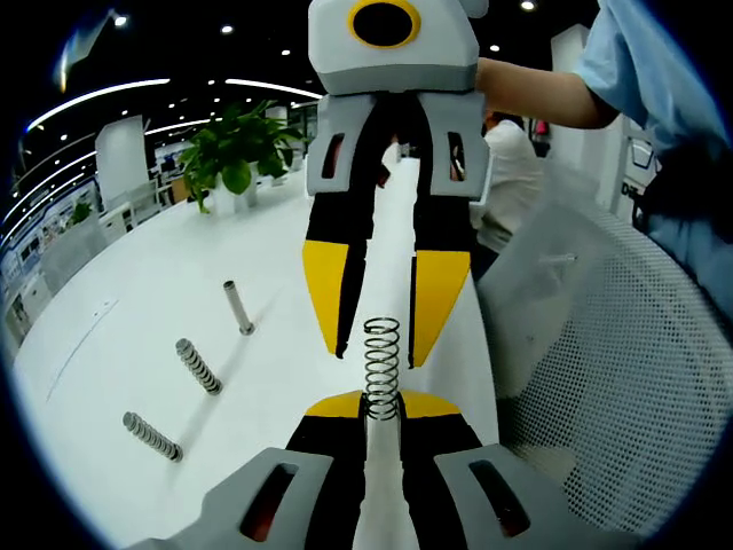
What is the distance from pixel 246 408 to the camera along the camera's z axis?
156 millimetres

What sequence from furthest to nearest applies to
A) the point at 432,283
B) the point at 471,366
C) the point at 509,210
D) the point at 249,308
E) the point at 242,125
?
1. the point at 509,210
2. the point at 242,125
3. the point at 249,308
4. the point at 471,366
5. the point at 432,283

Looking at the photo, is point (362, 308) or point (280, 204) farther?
point (280, 204)

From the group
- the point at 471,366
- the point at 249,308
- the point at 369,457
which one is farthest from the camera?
the point at 249,308

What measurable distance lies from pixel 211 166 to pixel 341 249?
0.597 meters

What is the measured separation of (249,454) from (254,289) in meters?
0.212

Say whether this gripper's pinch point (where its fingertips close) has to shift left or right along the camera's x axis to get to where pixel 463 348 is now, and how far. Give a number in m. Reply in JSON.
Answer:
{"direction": "right", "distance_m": 0.077}

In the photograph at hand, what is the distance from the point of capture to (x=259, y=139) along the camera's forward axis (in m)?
0.469

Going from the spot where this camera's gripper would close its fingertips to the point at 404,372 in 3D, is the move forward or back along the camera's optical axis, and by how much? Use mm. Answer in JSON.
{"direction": "forward", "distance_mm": 78}

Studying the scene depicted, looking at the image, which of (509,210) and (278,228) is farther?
(509,210)

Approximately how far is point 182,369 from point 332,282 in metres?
0.213

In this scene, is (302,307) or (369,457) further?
(302,307)

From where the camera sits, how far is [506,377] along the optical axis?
0.642ft

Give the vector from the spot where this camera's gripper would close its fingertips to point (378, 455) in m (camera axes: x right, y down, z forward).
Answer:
(-0.003, 0.060, 0.018)

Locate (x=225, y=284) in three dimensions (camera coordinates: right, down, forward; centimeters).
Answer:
(-14.2, 0.5, 19.7)

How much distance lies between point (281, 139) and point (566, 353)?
2.222ft

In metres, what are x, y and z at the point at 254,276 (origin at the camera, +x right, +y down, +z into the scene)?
(-0.173, -0.004, 0.314)

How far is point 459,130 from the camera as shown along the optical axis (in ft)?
0.296

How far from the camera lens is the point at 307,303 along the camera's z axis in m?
0.270

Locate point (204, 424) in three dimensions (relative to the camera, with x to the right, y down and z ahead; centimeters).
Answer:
(-14.1, 11.8, 13.4)

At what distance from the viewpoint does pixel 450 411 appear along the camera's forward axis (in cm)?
8.1

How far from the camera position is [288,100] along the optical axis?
4.560m

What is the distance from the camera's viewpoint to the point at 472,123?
0.291 ft

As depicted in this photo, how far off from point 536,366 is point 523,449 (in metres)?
0.078

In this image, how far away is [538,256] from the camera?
21.4 centimetres

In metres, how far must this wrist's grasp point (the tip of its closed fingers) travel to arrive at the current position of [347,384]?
0.078

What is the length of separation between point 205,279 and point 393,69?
1.208ft
